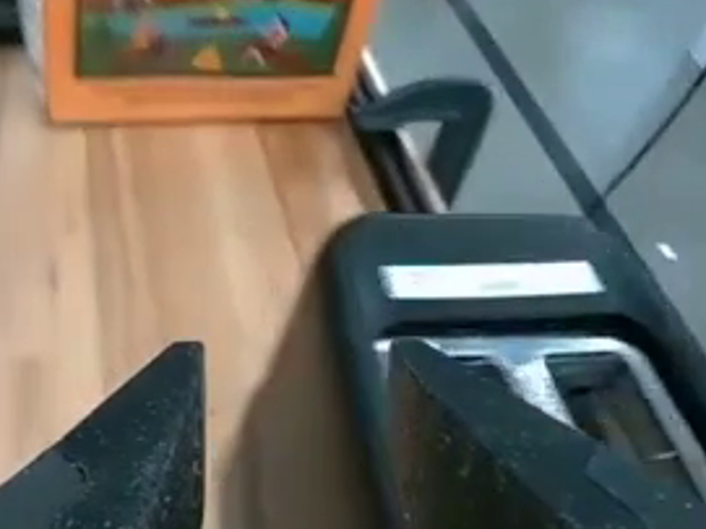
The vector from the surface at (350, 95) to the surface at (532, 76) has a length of 195.6 cm.
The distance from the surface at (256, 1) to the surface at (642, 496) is 45.3 cm.
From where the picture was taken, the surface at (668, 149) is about 234.6 cm away.
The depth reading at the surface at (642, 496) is 7.1 cm.
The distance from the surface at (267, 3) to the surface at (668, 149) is 205.3 cm.
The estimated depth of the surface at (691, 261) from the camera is 203.9 cm.
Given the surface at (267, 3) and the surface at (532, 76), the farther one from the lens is the surface at (532, 76).
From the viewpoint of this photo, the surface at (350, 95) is 57.0 cm away.
